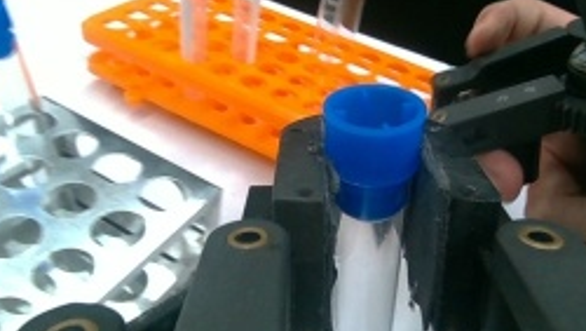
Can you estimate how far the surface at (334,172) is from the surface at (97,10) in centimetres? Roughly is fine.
approximately 44 cm

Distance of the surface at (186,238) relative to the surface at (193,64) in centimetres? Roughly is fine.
approximately 15 cm

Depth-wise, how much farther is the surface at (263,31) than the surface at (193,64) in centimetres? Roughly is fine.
approximately 5 cm

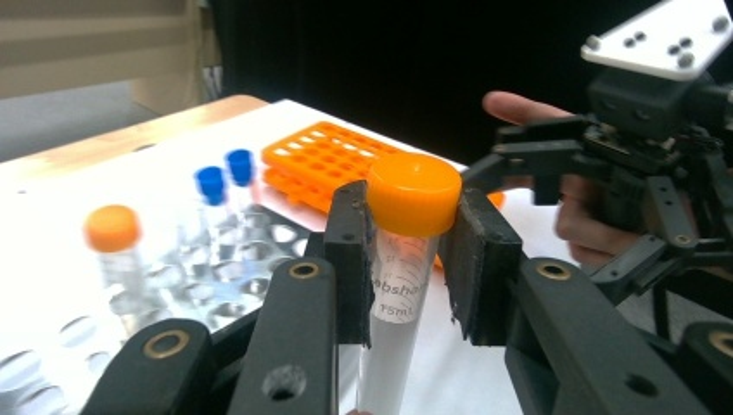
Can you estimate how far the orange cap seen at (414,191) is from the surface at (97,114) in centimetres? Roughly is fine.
approximately 233 cm

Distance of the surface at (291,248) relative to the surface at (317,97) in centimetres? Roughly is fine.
approximately 126 cm

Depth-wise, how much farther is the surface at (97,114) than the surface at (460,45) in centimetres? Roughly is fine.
approximately 84 cm

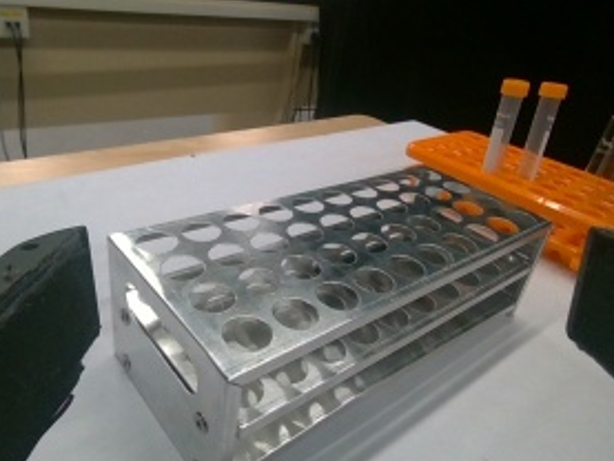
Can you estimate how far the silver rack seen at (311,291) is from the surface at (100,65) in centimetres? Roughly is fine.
approximately 161 cm

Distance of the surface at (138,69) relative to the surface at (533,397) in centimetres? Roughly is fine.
approximately 166 cm

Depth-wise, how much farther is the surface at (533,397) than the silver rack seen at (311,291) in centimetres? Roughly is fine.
approximately 7 cm

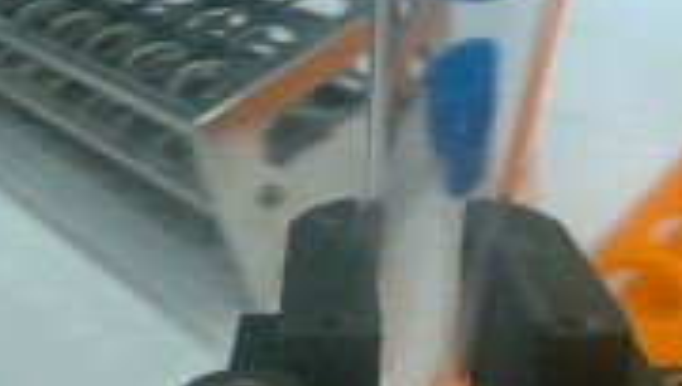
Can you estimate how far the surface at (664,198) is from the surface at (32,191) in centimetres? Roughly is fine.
approximately 25 cm

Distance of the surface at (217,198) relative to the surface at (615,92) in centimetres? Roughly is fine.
approximately 18 cm

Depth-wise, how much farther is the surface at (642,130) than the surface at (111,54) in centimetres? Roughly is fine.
approximately 4 cm

